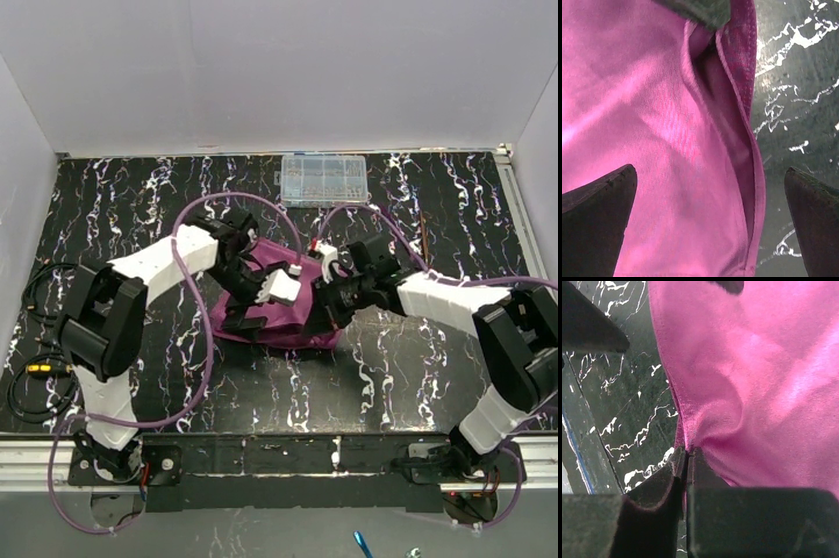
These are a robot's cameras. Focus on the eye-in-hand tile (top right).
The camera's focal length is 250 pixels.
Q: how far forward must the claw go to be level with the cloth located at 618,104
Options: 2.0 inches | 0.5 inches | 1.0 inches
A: 2.0 inches
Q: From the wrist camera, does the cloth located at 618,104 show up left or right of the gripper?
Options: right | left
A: left
